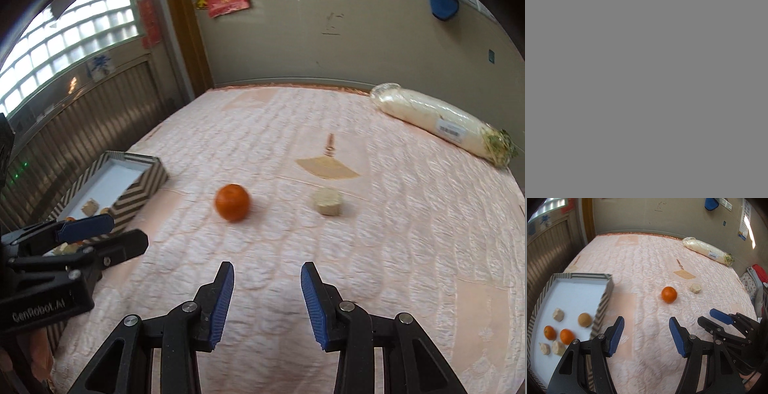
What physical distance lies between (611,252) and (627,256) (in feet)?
0.244

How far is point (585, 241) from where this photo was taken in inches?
18.27

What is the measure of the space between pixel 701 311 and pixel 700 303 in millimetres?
25

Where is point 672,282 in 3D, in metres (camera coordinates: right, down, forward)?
(0.070, -0.037, 0.235)

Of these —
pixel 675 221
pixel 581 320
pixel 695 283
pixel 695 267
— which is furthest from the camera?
pixel 675 221

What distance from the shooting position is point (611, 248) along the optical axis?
0.319m

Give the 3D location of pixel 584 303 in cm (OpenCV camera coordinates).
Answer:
(-13.7, 1.6, 17.3)

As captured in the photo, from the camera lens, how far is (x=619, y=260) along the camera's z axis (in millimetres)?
268

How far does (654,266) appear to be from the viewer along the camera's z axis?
10.46 inches

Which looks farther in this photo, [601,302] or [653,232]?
[653,232]

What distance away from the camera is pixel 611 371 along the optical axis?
0.108 m

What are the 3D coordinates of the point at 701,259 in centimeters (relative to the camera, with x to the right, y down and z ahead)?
(25.2, -16.5, 34.1)

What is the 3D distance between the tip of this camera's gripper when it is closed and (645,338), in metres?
0.043

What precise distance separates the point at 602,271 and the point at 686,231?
2.171 feet

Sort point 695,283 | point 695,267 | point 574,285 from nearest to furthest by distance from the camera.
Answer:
point 574,285 → point 695,283 → point 695,267

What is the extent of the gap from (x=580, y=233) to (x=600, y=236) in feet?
0.618

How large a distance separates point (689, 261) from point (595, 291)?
1.085 ft

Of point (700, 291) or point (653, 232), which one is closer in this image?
point (700, 291)

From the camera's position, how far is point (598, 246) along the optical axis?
33.2cm

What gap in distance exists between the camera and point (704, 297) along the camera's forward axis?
0.216 m

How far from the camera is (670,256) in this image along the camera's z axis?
12.31 inches

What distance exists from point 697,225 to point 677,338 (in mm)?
775

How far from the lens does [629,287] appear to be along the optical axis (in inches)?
8.25

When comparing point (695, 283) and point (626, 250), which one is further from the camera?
point (626, 250)

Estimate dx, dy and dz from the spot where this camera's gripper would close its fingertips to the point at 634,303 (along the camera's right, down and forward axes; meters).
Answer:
(-0.024, -0.021, 0.057)

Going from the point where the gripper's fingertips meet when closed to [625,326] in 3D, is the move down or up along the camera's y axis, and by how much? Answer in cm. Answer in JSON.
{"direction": "down", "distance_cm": 2.0}

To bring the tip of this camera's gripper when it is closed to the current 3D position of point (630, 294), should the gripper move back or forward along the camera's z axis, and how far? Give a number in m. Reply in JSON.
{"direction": "forward", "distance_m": 0.069}
